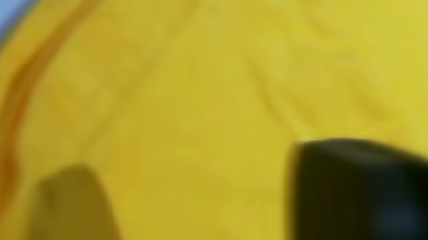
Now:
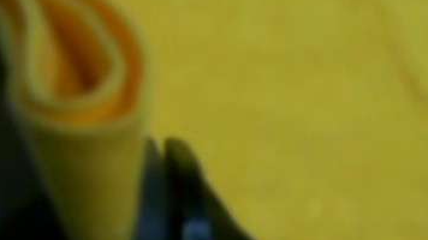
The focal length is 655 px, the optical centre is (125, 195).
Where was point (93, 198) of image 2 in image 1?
moved
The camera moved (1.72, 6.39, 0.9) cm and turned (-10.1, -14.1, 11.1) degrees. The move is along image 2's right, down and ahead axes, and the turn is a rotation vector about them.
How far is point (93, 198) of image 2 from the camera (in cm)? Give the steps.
Match in image 1: it moved, so can't triangulate
Depth by eye ≈ 9.3 cm
